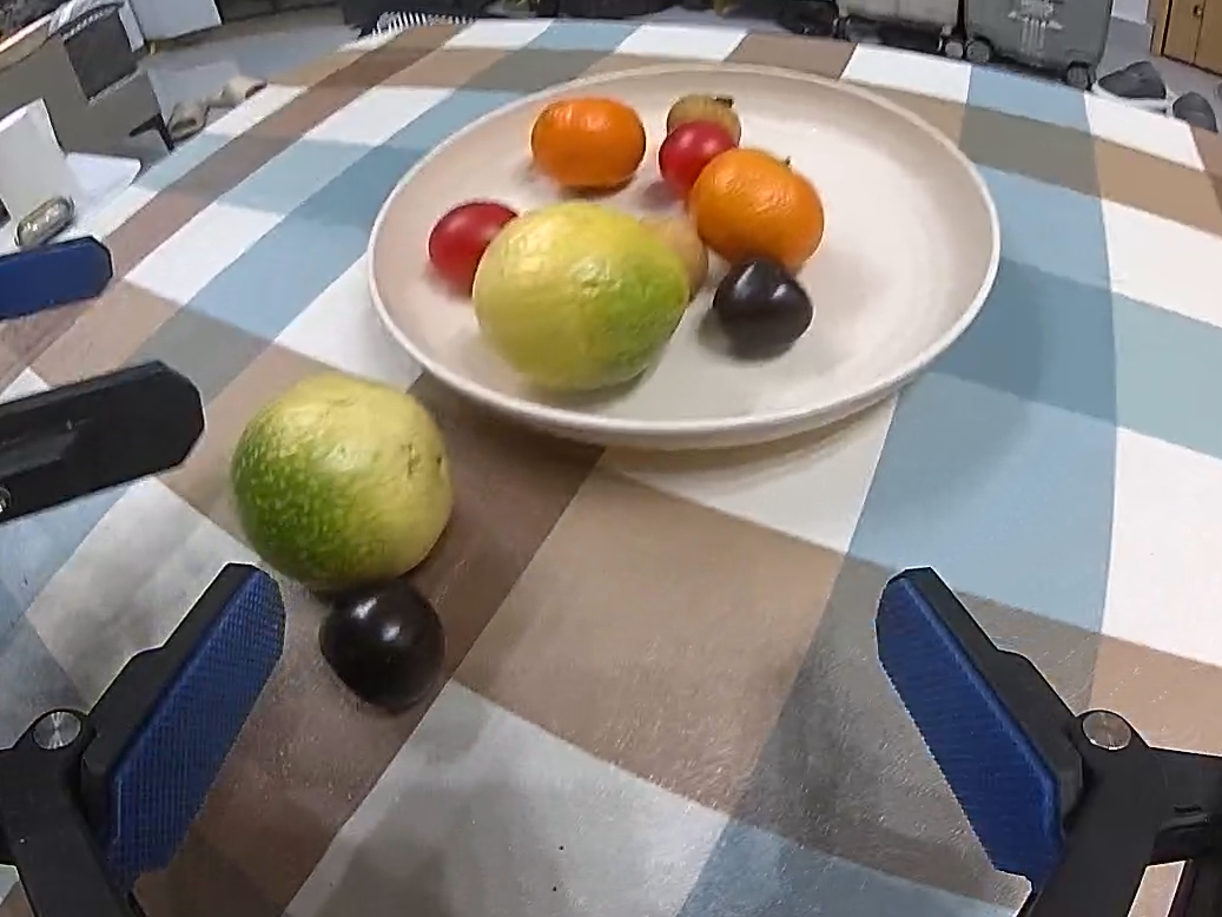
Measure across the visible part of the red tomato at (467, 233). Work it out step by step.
Actual size ≈ 2.9 cm
Endpoints: (441, 276), (488, 201)
Size in the image = sqrt((488 - 441)^2 + (276 - 201)^2) = 89 px
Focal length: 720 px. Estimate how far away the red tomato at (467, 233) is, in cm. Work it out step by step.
Depth = focal length * actual size / size in the image = 720 * 2.9 / 89 = 23.5 cm
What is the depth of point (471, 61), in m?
0.42
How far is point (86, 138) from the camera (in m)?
1.12
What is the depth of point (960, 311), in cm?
17.7
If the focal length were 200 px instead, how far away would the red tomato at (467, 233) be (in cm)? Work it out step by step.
Depth = focal length * actual size / size in the image = 200 * 2.9 / 89 = 6.5 cm
